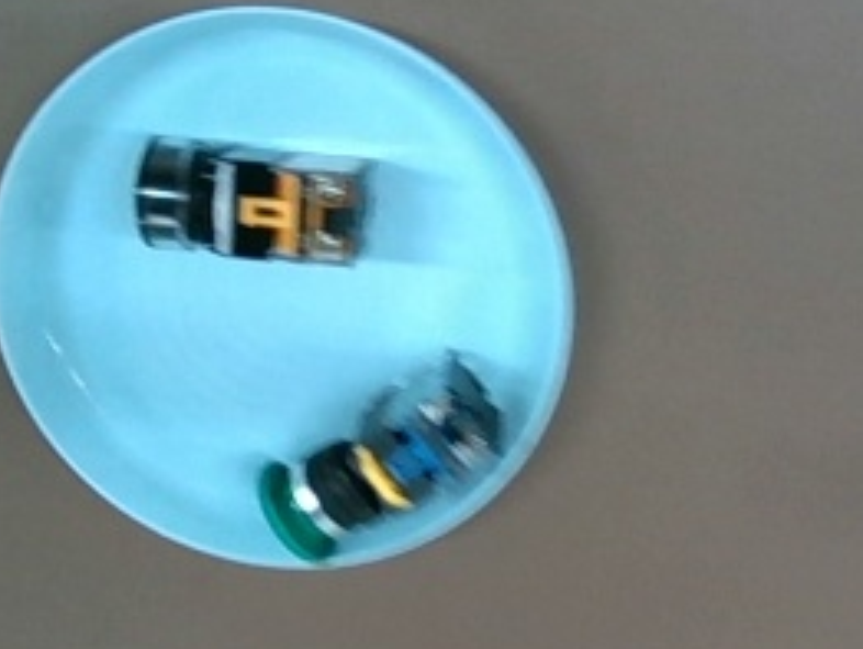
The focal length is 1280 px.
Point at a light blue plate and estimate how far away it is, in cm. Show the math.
Location: (179, 370)
Endpoints: (88, 480), (473, 96)
Apparent size = sqrt((473 - 88)^2 + (480 - 96)^2) = 544 px
Actual size: about 18.4 cm
Distance = focal length * actual size / apparent size = 1280 * 18.4 / 544 = 43.3 cm
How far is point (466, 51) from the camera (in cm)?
39.6
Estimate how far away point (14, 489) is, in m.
0.451
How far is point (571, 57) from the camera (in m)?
0.396
